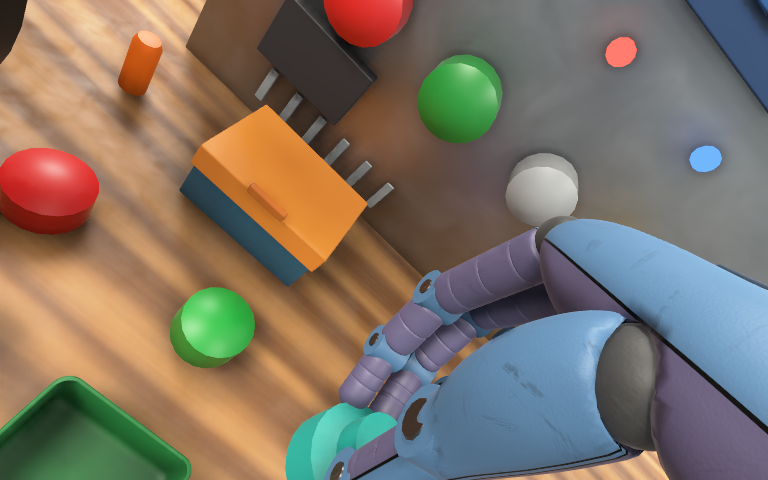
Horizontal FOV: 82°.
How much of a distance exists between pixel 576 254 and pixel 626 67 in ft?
1.145

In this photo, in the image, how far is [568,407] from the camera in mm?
80

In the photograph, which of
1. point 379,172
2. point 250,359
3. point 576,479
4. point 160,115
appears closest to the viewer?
point 250,359

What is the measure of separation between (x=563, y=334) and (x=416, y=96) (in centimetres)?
40.6

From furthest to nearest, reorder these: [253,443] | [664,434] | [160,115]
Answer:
[160,115]
[253,443]
[664,434]

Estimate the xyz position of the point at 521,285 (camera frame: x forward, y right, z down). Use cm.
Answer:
(14.2, 4.4, 1.5)

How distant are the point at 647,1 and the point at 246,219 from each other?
1.245 ft

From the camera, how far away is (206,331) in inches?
13.33

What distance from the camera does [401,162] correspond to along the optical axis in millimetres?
505

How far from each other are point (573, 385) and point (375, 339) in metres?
0.108

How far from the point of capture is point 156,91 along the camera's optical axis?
46.2 centimetres

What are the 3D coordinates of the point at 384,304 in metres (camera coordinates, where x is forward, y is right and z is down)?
(0.525, 0.001, 0.076)

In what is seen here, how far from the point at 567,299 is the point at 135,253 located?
0.364 m

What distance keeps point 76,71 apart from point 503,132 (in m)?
0.412

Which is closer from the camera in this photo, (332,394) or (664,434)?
(664,434)

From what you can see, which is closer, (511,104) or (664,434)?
(664,434)

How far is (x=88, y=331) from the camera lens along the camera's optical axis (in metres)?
0.321

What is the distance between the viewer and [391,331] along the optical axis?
6.89 inches

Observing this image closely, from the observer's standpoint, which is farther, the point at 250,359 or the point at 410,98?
the point at 410,98

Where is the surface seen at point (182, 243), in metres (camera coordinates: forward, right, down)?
(0.400, -0.182, 0.003)

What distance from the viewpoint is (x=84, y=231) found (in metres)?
0.352

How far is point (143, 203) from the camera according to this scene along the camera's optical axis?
39.4 cm

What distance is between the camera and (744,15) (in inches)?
12.41
